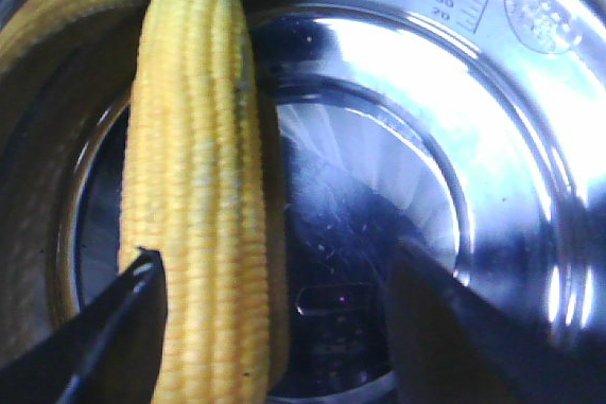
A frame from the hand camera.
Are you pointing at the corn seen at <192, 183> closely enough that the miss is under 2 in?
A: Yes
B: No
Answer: A
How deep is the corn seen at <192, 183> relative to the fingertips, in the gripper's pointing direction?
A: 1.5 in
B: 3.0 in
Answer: A
